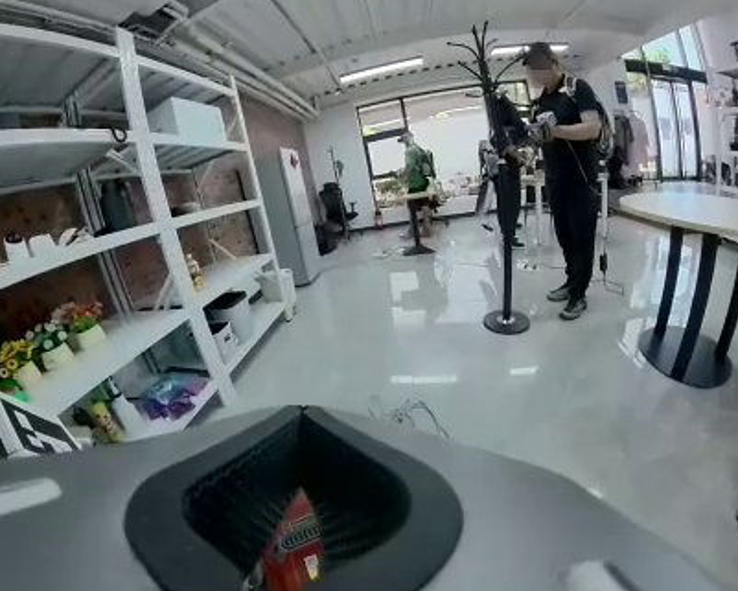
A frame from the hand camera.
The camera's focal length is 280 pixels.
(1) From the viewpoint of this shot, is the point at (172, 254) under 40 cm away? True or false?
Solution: false
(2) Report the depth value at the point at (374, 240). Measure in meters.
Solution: The point at (374, 240) sits 4.637 m from the camera.
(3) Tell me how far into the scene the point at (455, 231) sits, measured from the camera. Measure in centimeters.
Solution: The point at (455, 231) sits 428.6 cm from the camera.
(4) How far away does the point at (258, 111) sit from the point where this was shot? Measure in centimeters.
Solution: The range from the camera to the point at (258, 111) is 309.5 cm.
